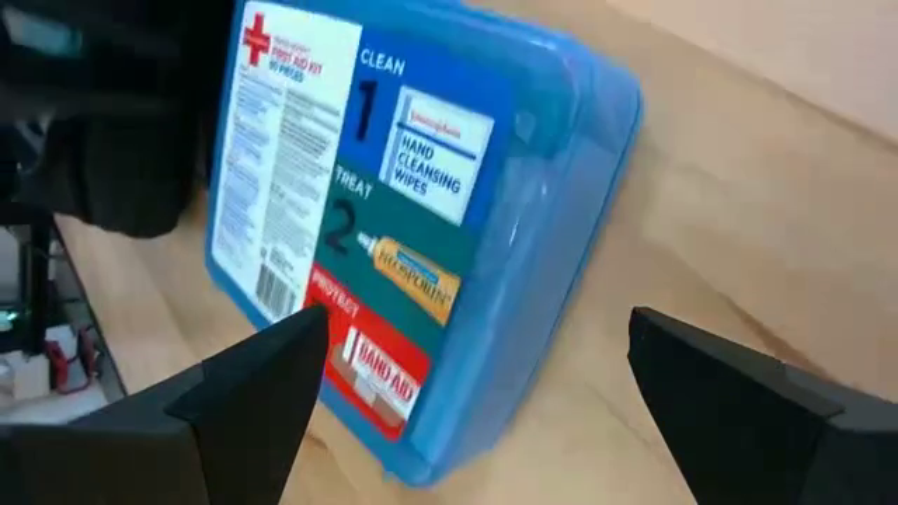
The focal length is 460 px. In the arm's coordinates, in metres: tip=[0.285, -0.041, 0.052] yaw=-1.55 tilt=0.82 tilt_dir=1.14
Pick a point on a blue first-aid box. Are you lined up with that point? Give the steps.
Blue first-aid box: pixel (428, 110)
Going straight down, the gripper lands at: (529, 322)
Error right in the picture ~ -0.019 m
Error up in the picture ~ 0.056 m
Picture right, in the arm's axes = (cos(yaw), sin(yaw)) = (cos(-1.55), sin(-1.55)) = (0.021, -1.000)
Picture up, in the arm's axes = (-sin(yaw), cos(yaw)) = (1.000, 0.021)
Move = error right * picture right + error up * picture up = -0.019 * (0.021, -1.000) + 0.056 * (1.000, 0.021) = (0.056, 0.020) m
Goal = tip + move = (0.285, -0.041) + (0.056, 0.020) = (0.341, -0.021) m
Distance to move = sqrt(0.056**2 + 0.020**2) = 0.059 m
Lined up (within 0.02 m)? 0.059 >= 0.02, so no
